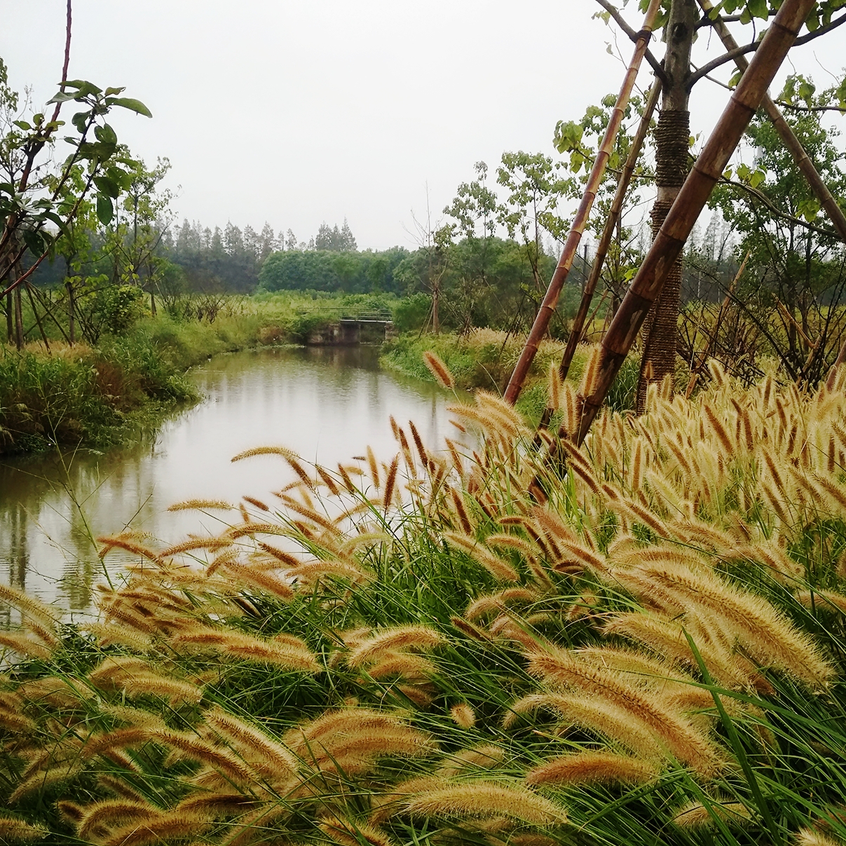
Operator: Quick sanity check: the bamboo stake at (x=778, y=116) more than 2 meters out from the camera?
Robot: yes
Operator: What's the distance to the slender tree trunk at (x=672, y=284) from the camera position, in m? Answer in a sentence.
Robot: Along the camera's viewing axis, the slender tree trunk at (x=672, y=284) is 4.06 meters out.
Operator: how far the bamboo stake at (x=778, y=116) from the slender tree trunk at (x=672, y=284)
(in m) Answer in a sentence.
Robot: The straight-line distance between the bamboo stake at (x=778, y=116) and the slender tree trunk at (x=672, y=284) is 0.76 meters.
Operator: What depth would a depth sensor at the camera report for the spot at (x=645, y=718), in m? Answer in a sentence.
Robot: From the look of it, the spot at (x=645, y=718) is 1.38 meters from the camera.
